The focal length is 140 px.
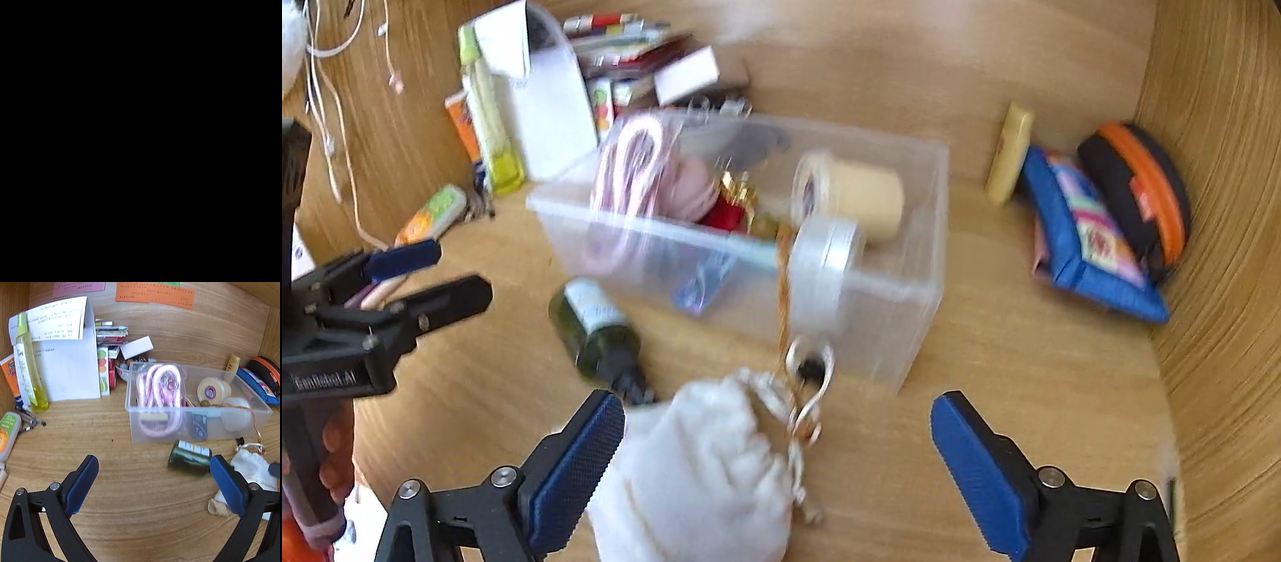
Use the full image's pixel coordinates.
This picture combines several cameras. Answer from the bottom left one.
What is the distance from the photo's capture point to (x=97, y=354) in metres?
0.252

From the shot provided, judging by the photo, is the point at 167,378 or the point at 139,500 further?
the point at 167,378

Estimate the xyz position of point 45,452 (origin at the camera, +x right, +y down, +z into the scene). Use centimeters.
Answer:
(-15.8, 5.1, 19.6)

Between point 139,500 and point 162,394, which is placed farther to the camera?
point 162,394

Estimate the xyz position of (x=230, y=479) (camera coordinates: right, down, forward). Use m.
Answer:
(0.055, 0.036, 0.070)

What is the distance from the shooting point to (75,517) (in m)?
0.134

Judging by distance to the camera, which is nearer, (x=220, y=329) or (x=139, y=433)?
(x=139, y=433)

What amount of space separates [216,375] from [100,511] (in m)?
0.356

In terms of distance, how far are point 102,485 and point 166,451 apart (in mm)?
107

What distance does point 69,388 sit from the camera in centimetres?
28.5

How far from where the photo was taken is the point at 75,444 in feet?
0.704

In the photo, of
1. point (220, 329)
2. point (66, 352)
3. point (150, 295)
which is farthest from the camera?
point (220, 329)

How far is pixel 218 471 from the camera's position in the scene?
3.50 inches

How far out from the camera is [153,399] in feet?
0.718

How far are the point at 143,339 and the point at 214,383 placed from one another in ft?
0.602

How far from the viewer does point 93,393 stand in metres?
0.302

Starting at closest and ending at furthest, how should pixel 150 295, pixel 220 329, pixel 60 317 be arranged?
pixel 60 317 < pixel 150 295 < pixel 220 329

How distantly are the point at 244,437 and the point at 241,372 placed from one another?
0.265 m

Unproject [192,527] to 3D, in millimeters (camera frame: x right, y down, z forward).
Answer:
(58, 128, 127)

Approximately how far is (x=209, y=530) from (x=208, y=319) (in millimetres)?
484

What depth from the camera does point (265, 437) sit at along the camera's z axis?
233mm

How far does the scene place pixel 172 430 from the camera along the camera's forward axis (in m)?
0.204

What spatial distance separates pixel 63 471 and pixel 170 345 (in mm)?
394
